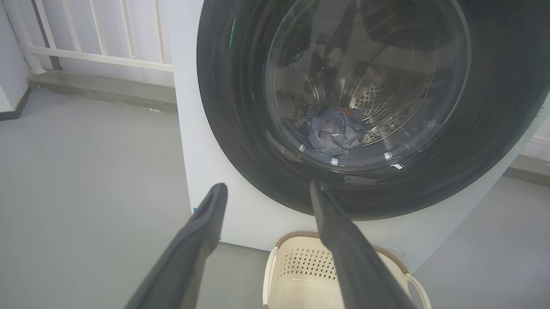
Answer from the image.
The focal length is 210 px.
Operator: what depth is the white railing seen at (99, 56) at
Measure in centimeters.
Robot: 108.6 cm
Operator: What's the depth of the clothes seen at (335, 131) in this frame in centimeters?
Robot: 45.8 cm
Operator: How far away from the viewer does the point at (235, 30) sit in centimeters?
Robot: 27.5 cm
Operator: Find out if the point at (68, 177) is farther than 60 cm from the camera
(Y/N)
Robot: Y
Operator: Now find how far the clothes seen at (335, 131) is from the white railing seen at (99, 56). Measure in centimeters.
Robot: 136.3 cm
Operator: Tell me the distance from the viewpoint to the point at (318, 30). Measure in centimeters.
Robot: 29.8 cm
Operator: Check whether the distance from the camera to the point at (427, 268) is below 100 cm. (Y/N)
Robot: Y
